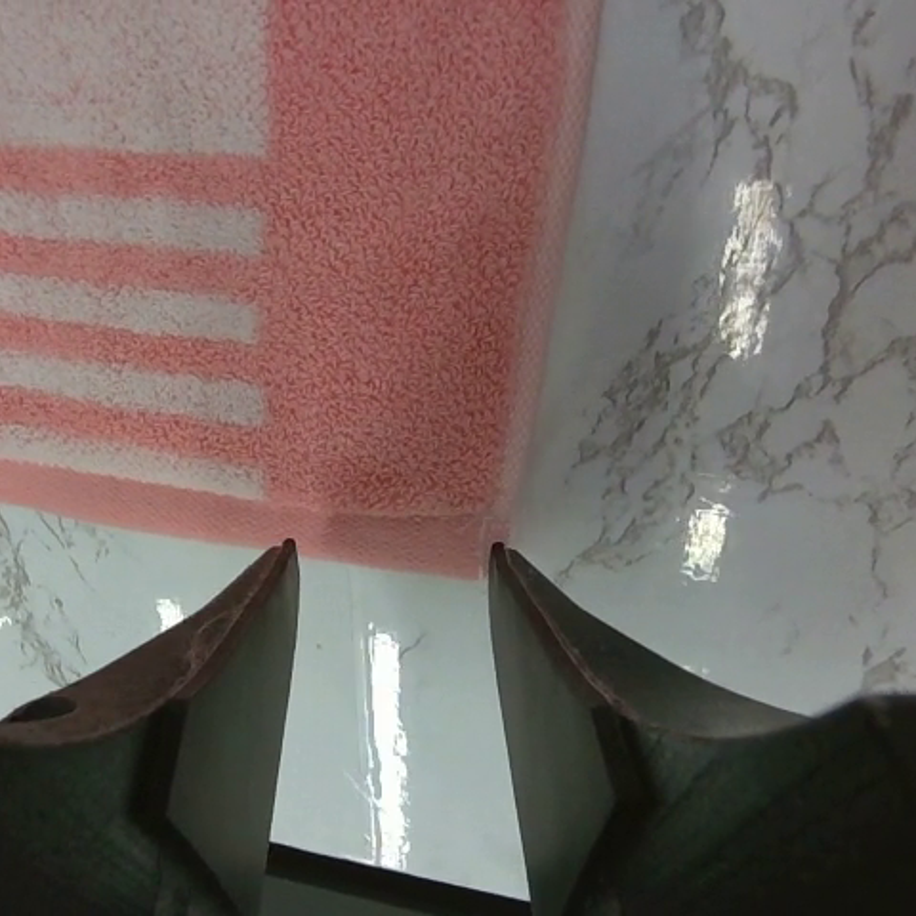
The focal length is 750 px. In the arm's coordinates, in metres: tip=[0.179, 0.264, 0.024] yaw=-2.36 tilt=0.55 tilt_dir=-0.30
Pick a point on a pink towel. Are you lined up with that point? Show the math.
Pink towel: pixel (195, 268)
Going straight down, the gripper lands at: (411, 529)
Gap right in the picture ≈ -0.045 m
Gap up in the picture ≈ 0.054 m
Picture right, in the arm's axes = (cos(yaw), sin(yaw)) = (cos(-2.36), sin(-2.36)) = (-0.710, -0.704)
Picture up, in the arm's axes = (-sin(yaw), cos(yaw)) = (0.704, -0.710)
Move = gap right · picture right + gap up · picture up = -0.045 · (-0.710, -0.704) + 0.054 · (0.704, -0.710) = (0.070, -0.007) m
Target = tip + move = (0.179, 0.264) + (0.070, -0.007) = (0.249, 0.257) m
Distance to move = √(0.070² + (-0.007)²) = 0.070 m
Lined up (within 0.02 m)? 0.070 ≥ 0.02, so no
